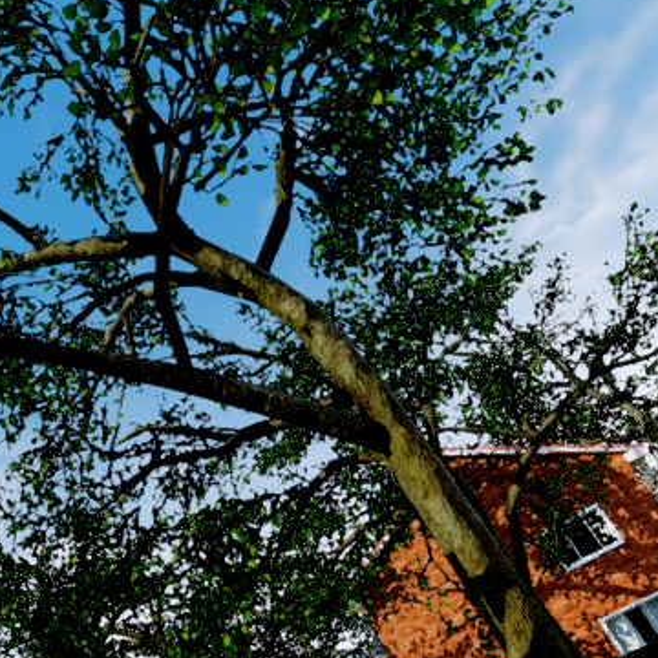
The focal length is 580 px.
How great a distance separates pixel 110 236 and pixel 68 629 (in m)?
9.53

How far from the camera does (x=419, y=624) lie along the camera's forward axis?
751 inches

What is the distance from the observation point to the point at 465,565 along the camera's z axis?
508 cm

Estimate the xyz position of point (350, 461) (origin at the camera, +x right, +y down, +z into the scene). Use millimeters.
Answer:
(235, 1666, 7013)

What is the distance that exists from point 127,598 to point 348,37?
500 inches

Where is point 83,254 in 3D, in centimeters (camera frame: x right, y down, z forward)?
(-338, -95, 795)

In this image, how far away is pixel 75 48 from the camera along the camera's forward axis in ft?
13.7

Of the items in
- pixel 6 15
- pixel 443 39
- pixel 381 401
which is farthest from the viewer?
pixel 6 15

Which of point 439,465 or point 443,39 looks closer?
point 443,39

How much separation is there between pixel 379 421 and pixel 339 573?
11147mm

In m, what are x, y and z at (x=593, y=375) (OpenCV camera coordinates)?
(5.69, 1.16, 13.26)

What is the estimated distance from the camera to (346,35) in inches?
171

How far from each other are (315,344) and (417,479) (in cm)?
192

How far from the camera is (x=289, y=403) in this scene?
5789 mm

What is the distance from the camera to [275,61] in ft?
14.2

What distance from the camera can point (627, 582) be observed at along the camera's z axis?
1792 centimetres

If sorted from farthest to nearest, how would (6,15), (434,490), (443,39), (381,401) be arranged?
(6,15) → (381,401) → (434,490) → (443,39)

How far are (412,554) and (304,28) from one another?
19007 millimetres

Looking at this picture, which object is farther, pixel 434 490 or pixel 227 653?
pixel 227 653

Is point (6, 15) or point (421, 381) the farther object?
point (421, 381)

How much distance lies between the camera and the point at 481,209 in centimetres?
886

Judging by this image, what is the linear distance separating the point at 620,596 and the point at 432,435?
30.4ft

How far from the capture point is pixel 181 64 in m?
4.73
